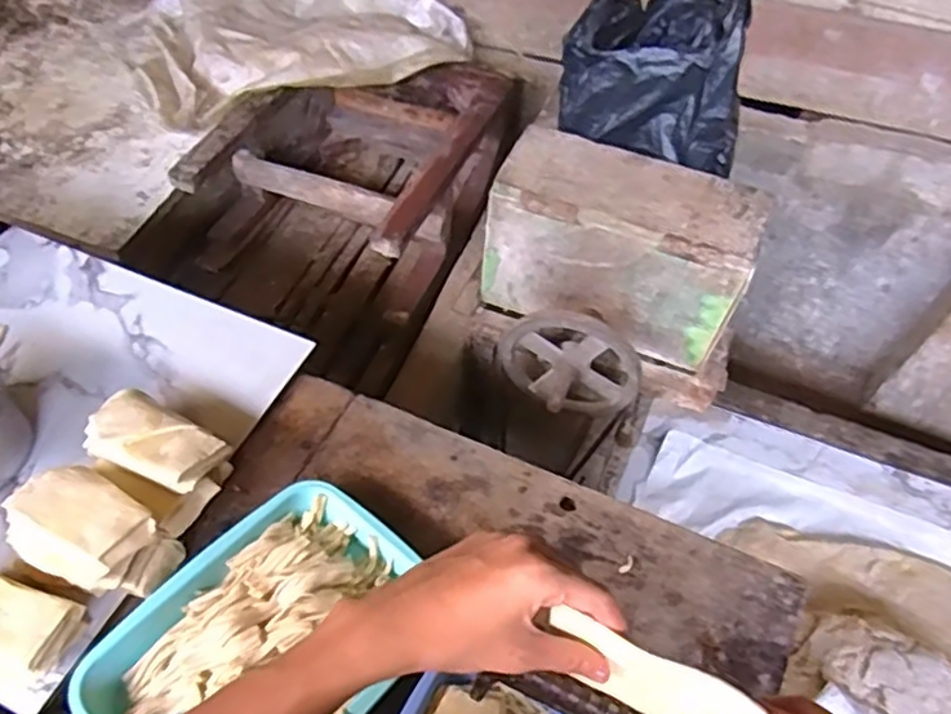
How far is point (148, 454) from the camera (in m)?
0.754
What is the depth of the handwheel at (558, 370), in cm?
108.0
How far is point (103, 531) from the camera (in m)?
0.700
